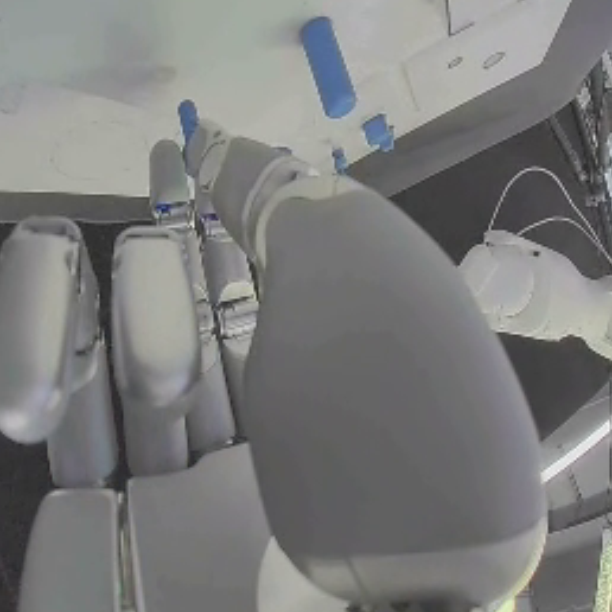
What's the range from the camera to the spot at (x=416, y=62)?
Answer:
20.4 centimetres
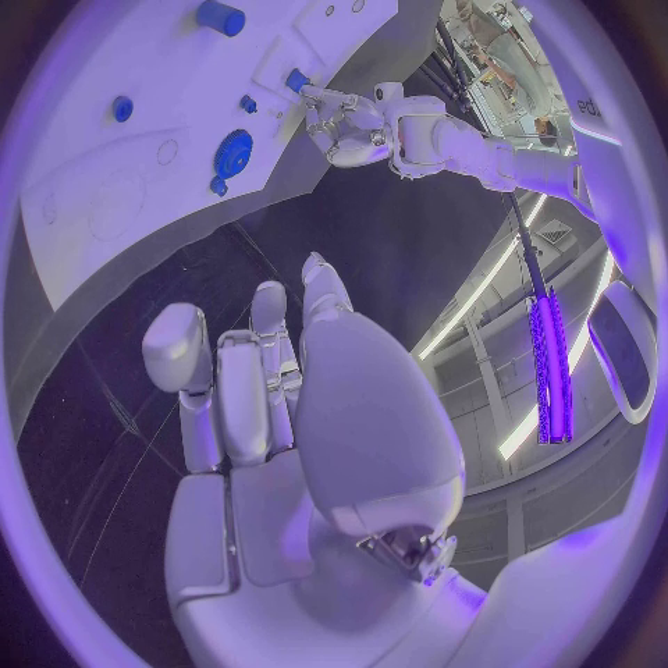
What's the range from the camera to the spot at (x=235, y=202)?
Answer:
31.1 centimetres
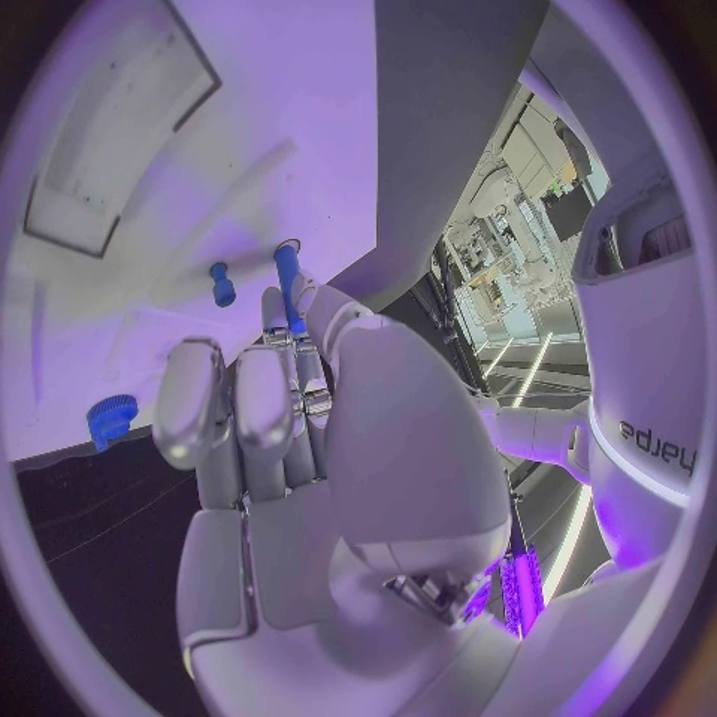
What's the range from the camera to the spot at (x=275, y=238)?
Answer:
12.2 centimetres
